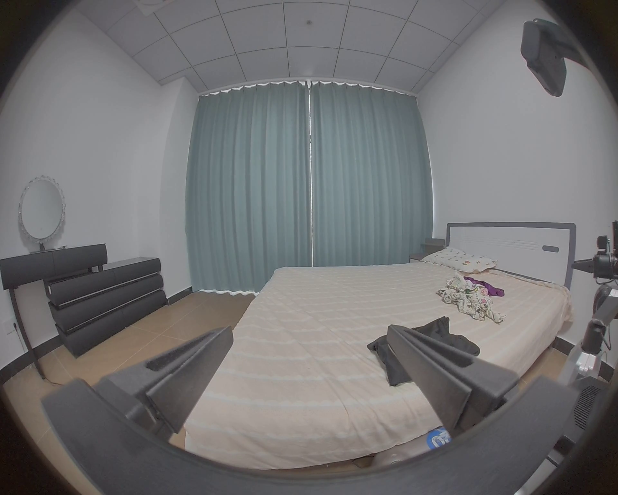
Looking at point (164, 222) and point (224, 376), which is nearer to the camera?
point (224, 376)

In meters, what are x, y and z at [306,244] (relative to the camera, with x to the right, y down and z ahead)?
(-0.014, -0.037, 1.963)

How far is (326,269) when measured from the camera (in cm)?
155.9

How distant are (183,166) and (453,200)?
3377 mm

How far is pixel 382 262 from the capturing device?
200.7cm

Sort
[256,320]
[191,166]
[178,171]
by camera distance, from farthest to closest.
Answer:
[191,166], [178,171], [256,320]

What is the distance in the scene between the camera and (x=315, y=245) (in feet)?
6.446

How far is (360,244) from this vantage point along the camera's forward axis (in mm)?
1980

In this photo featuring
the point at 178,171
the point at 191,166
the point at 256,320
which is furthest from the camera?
the point at 191,166

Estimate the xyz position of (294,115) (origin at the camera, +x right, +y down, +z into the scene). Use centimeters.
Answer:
(-16.2, -167.5, 178.9)

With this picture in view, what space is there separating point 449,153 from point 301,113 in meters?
1.914

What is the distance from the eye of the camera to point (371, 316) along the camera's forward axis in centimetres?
63.9

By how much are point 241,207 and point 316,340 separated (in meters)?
1.812

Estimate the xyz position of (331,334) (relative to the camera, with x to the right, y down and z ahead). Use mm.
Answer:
(82, 300, 536)

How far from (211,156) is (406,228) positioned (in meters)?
2.694

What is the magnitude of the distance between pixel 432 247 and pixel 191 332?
276.8 cm

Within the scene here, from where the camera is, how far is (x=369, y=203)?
1.931 metres

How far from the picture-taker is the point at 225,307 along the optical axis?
161.2 centimetres

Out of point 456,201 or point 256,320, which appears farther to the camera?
point 456,201

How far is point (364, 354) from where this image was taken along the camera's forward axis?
0.426m

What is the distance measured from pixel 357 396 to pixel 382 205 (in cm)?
202.5

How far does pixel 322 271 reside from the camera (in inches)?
58.08

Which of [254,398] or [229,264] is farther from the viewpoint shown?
[229,264]
